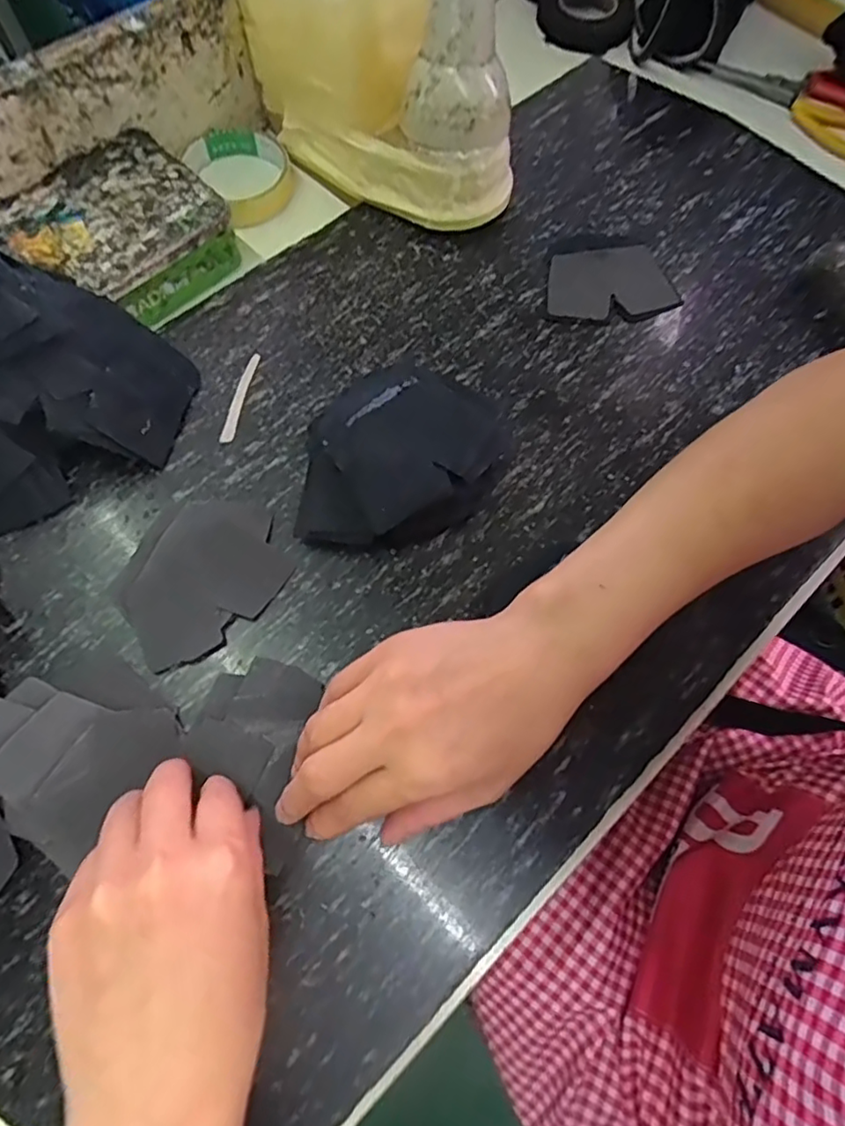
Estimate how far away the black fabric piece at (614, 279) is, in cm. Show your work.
Opposite edges: (546, 306), (682, 300)
Physical size ≈ 9.4 cm
Size in pixels = √((682 - 546)² + (306 - 300)²) = 136 px
Focal length ≈ 620 px
Distance = focal length · physical size / size in pixels = 620 · 9.4 / 136 = 42.9 cm
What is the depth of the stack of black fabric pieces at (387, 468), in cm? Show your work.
Opposite edges: (308, 453), (506, 453)
Physical size ≈ 11.4 cm
Size in pixels = 506 - 308 = 198 px
Distance = focal length · physical size / size in pixels = 620 · 11.4 / 198 = 35.7 cm
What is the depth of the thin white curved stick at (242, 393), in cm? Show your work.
Opposite edges: (255, 353), (224, 445)
Physical size ≈ 6.1 cm
Size in pixels = √((255 - 224)² + (445 - 353)²) = 97 px
Distance = focal length · physical size / size in pixels = 620 · 6.1 / 97 = 39.0 cm
